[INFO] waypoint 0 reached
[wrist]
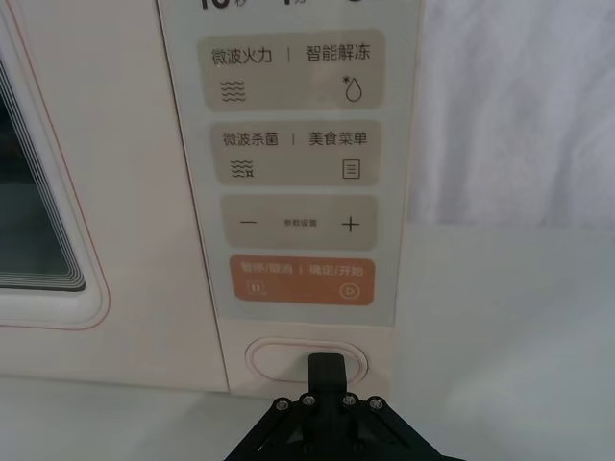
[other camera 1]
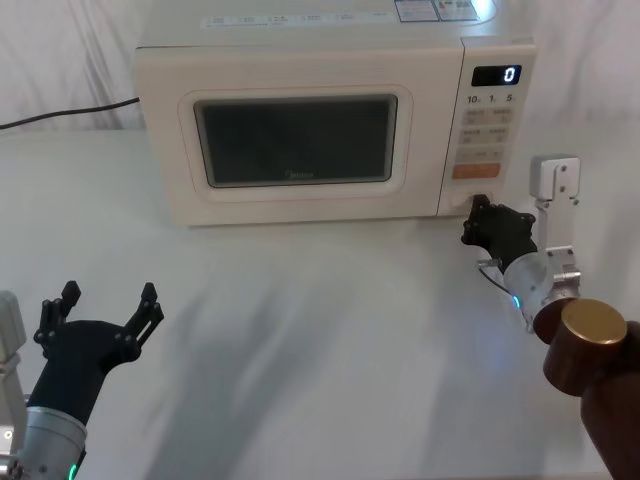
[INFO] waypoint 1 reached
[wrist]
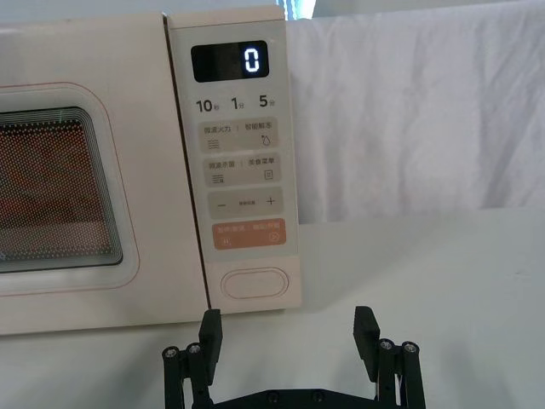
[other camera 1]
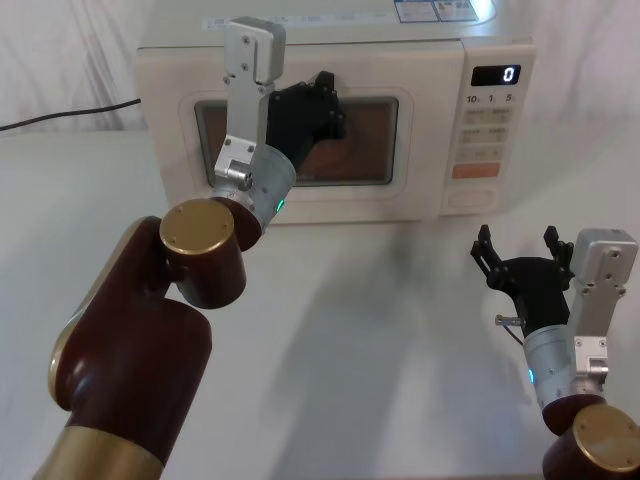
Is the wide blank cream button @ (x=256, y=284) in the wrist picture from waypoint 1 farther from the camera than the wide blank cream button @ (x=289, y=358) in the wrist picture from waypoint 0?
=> Yep.
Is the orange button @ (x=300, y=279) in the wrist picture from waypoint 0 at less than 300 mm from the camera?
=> Yep.
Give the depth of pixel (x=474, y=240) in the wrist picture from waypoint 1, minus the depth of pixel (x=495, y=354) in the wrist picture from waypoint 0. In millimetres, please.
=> 194 mm.
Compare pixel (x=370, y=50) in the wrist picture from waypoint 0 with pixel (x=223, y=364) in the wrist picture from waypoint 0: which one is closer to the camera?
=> Pixel (x=370, y=50) in the wrist picture from waypoint 0.
